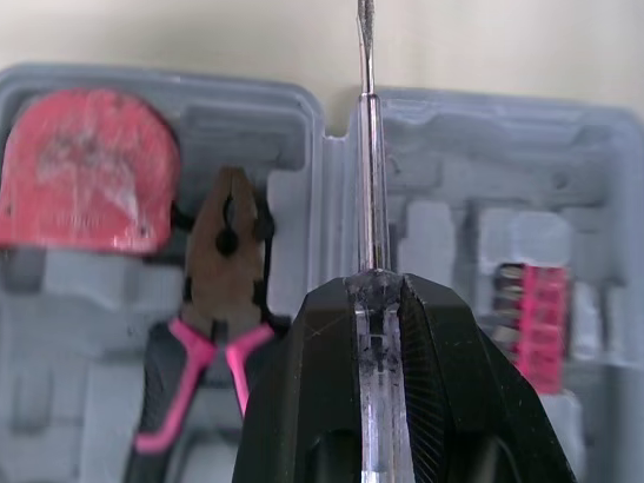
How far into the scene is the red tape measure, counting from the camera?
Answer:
156mm
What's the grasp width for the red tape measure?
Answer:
58mm
